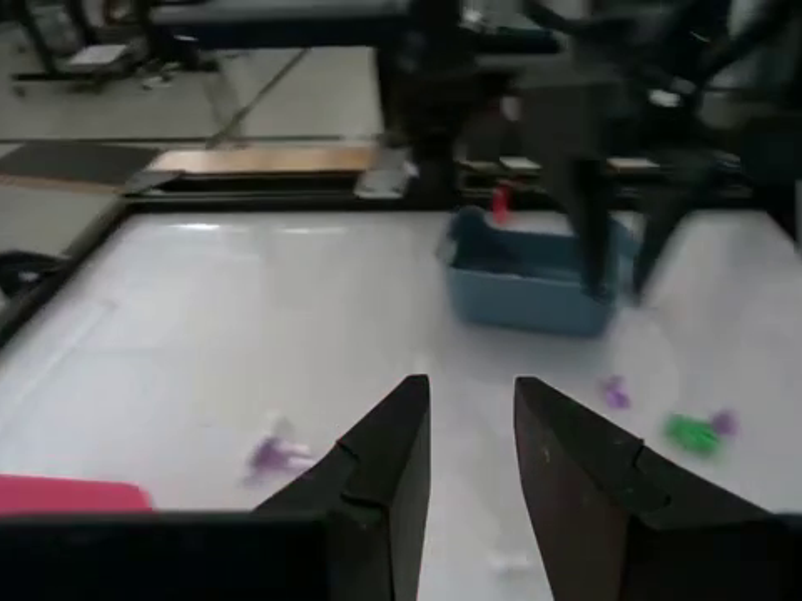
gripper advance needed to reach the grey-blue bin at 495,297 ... 309 millimetres
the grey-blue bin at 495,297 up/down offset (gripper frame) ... 85 millimetres down
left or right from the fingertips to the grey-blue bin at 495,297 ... right
